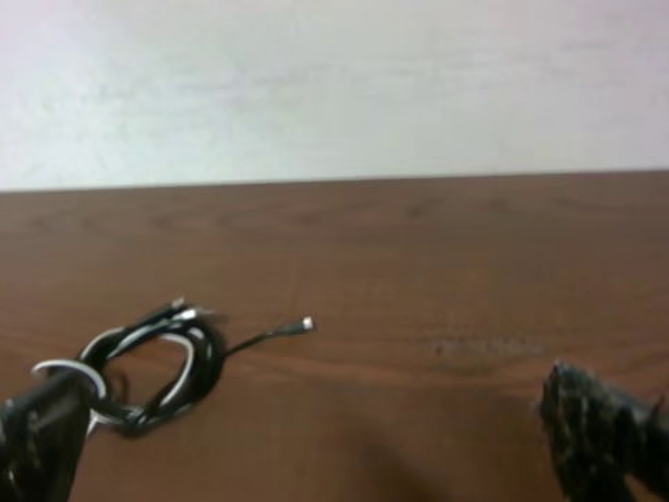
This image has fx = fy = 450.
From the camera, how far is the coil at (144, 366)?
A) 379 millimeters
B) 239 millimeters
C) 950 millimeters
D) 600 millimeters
A) 379 millimeters
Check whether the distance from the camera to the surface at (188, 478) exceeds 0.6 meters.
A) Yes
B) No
B) No
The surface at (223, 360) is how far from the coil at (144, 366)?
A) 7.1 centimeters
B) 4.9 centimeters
A) 7.1 centimeters
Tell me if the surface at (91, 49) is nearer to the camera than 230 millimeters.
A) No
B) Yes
A) No
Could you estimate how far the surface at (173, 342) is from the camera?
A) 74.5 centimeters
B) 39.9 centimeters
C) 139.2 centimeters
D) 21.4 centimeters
B) 39.9 centimeters
